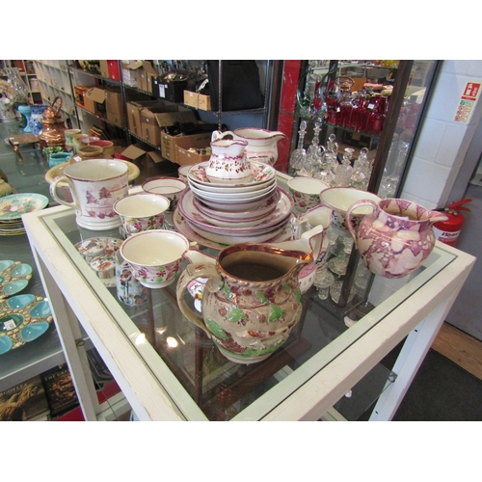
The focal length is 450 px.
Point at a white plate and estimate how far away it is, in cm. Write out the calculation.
Location: (215, 244)
Edges: (175, 228), (288, 239)
Span in the image = √((288 − 175)² + (239 − 228)²) = 114 px
Physical span ≈ 18.8 cm
Depth = focal length × physical span / span in the image = 450 × 18.8 / 114 = 74.2 cm
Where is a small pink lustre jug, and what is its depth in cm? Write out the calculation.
Location: (394, 235)
Edges: (355, 241), (445, 220)
Span in the image = √((445 − 355)² + (241 − 220)²) = 92 px
Physical span ≈ 14.6 cm
Depth = focal length × physical span / span in the image = 450 × 14.6 / 92 = 71.4 cm
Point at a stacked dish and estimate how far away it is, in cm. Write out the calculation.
Location: (233, 207)
Edges: (176, 209), (293, 204)
Span in the image = √((293 − 176)² + (209 − 204)²) = 117 px
Physical span ≈ 18.6 cm
Depth = focal length × physical span / span in the image = 450 × 18.6 / 117 = 71.5 cm
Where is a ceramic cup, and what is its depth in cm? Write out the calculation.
Location: (94, 191)
Edges: (93, 229), (94, 159)
Span in the image = √((94 − 93)² + (229 − 159)²) = 70 px
Physical span ≈ 13.0 cm
Depth = focal length × physical span / span in the image = 450 × 13.0 / 70 = 83.6 cm
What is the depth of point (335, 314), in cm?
72.8
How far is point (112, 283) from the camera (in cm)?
72.5
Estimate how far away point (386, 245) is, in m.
0.699
